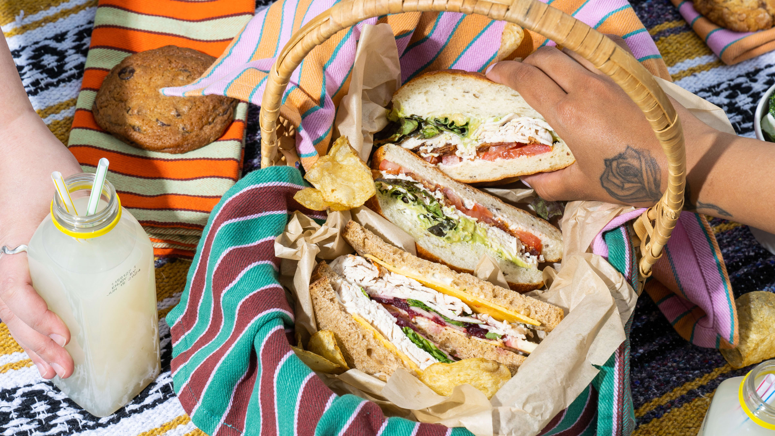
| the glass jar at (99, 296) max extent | 5.6 in |
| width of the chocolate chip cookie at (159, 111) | 4.5 in |
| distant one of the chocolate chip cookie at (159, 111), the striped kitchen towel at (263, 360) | The chocolate chip cookie |
